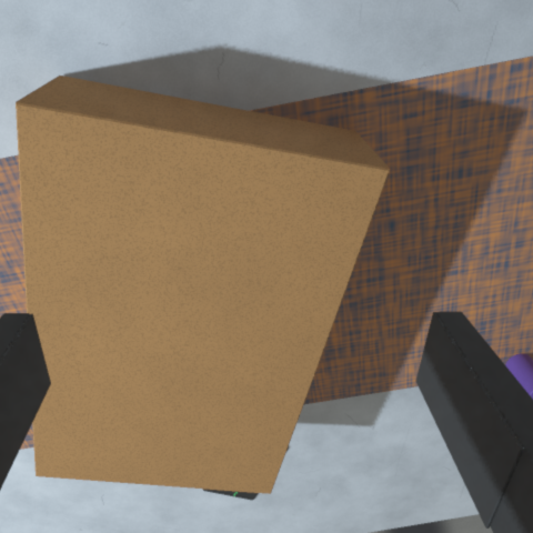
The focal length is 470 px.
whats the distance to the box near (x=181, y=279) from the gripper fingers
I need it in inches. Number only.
5.0

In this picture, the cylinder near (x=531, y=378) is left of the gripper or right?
right

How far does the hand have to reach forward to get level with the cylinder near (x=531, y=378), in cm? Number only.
16.6

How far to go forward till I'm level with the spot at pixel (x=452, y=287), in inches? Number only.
7.4

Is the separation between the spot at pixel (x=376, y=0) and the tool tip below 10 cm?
no

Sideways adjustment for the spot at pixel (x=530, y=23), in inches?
6.2 to the right

